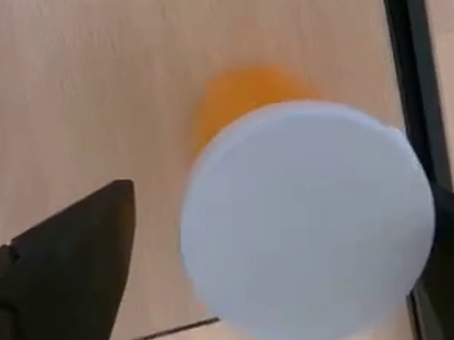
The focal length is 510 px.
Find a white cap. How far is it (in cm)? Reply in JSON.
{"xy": [309, 211], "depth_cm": 8.5}
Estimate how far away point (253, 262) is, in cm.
8.7
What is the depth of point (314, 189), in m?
0.084
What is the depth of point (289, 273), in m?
0.088
